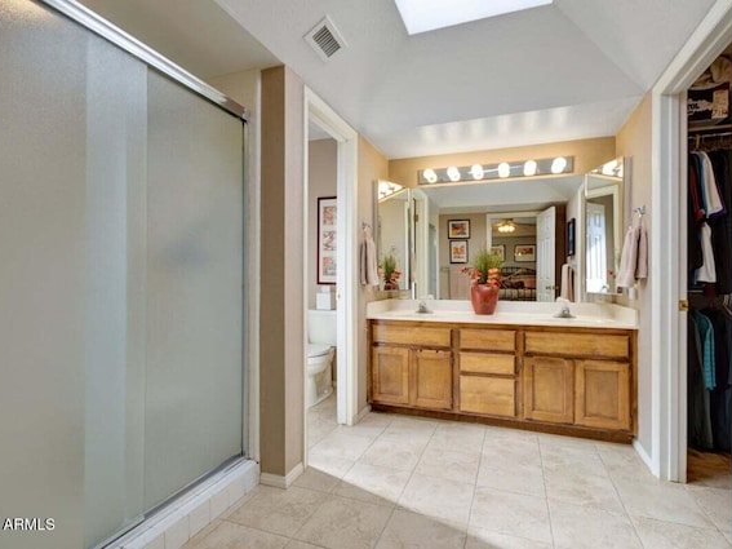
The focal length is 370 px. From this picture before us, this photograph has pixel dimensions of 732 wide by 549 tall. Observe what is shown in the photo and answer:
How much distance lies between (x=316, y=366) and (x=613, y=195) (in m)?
2.58

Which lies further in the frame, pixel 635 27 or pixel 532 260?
pixel 532 260

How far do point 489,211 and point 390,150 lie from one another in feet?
3.33

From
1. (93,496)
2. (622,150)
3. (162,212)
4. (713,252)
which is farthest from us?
(622,150)

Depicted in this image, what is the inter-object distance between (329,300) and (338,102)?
1.85 m

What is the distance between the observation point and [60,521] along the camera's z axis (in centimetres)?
117

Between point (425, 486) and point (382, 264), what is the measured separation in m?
1.84

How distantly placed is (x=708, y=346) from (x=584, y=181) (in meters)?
1.40

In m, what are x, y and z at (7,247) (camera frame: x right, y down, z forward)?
(-0.98, -0.07, 1.05)

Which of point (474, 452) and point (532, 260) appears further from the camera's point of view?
point (532, 260)

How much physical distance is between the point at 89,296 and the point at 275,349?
2.94 feet

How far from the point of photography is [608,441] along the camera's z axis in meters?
2.46

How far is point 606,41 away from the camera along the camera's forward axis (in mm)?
1962

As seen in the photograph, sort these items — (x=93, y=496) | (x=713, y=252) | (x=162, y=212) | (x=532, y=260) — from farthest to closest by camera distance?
(x=532, y=260) > (x=713, y=252) > (x=162, y=212) > (x=93, y=496)

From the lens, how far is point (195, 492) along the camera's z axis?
1.66 metres

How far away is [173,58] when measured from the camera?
190 cm

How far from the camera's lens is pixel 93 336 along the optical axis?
127 cm

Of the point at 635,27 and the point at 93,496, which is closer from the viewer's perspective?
the point at 93,496

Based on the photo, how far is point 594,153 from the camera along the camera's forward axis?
289 centimetres

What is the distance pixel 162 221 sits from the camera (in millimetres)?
1540

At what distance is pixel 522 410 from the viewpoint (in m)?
2.61

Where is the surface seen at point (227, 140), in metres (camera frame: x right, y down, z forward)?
(-0.69, -0.67, 1.89)

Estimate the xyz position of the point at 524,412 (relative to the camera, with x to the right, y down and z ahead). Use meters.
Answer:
(1.12, 0.97, 2.60)
